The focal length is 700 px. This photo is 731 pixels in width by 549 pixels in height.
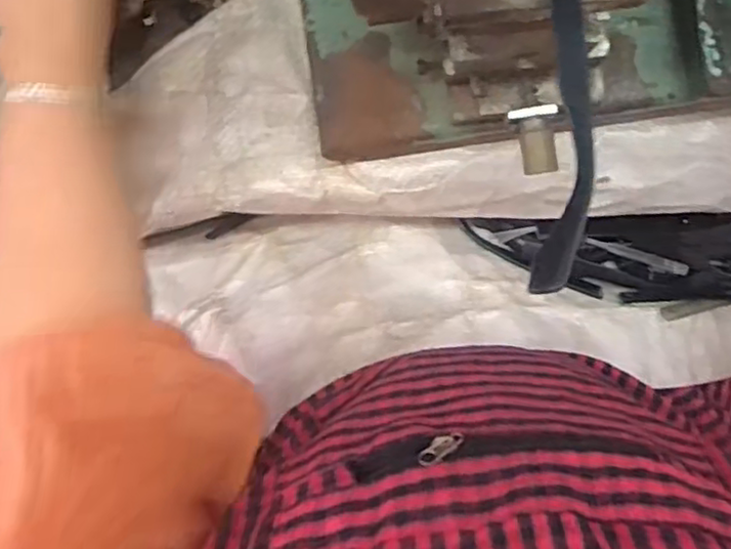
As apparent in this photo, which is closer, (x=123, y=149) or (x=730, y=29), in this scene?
(x=730, y=29)

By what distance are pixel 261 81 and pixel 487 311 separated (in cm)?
22.1

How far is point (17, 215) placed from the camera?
0.39 m

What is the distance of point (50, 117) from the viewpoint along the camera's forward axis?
374 mm

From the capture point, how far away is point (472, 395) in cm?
37.3

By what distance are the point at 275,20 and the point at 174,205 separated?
13.8cm

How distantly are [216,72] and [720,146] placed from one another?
33.5cm

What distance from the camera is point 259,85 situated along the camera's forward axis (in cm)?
45.7

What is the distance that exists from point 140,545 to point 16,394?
0.265 ft

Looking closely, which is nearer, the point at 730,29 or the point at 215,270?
the point at 730,29

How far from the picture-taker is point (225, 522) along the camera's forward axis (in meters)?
0.34

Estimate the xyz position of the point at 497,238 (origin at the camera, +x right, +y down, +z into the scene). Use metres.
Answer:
(0.106, -0.031, 0.542)

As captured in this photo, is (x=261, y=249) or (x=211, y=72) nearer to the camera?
(x=211, y=72)

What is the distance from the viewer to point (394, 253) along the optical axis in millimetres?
526

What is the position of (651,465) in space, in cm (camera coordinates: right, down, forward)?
(12.8, 8.3, 30.8)

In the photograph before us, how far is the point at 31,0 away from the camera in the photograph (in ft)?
1.25

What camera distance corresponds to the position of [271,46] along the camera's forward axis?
452 millimetres

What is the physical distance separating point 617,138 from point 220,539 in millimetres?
318

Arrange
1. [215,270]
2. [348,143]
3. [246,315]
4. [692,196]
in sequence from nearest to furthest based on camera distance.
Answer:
[348,143] → [692,196] → [246,315] → [215,270]

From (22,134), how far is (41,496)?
18.5 centimetres

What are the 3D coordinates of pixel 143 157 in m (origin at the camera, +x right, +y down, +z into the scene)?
(-0.138, -0.078, 0.462)

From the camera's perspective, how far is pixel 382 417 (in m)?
0.37

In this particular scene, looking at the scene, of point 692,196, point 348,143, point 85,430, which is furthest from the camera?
point 692,196
